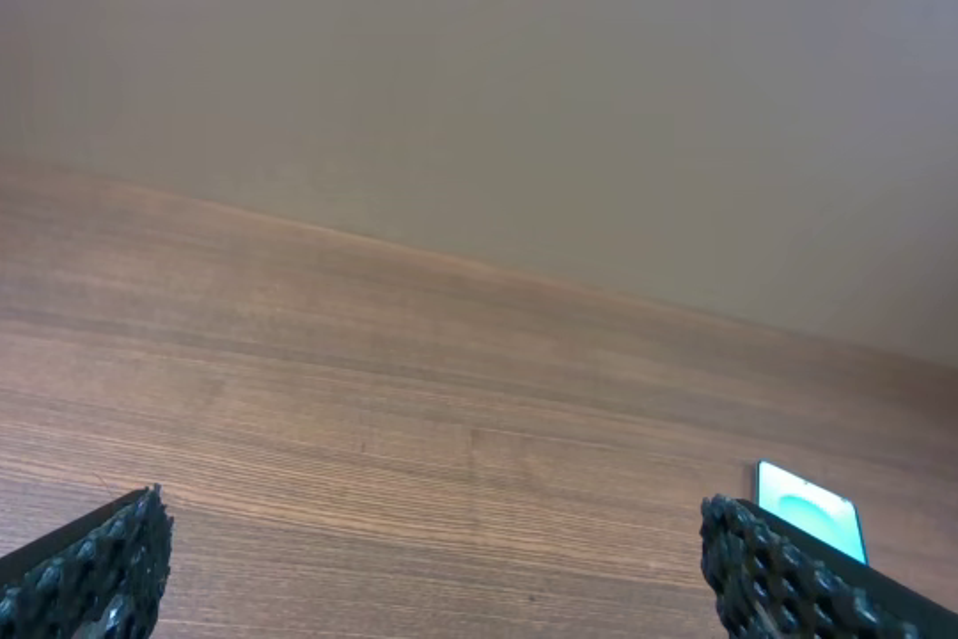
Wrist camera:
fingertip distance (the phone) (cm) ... 40.0
